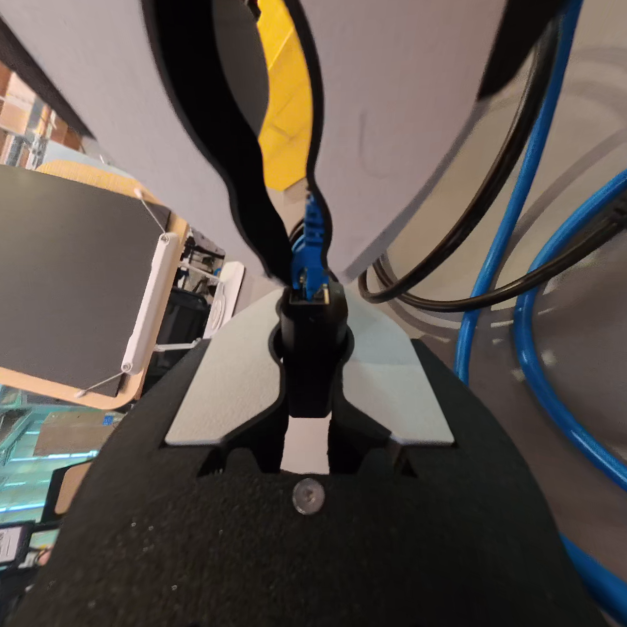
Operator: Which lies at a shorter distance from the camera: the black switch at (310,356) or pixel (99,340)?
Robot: Should be the black switch at (310,356).
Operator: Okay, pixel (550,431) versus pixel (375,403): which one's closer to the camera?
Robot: Pixel (375,403) is closest.
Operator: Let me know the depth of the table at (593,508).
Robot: Roughly 8.8 cm.
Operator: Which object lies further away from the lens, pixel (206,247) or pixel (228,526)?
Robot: My answer is pixel (206,247).
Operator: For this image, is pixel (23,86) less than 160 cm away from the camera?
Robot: no
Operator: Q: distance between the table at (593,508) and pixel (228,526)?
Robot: Just about 12.0 cm.
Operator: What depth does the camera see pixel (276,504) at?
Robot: That's 4.8 cm.
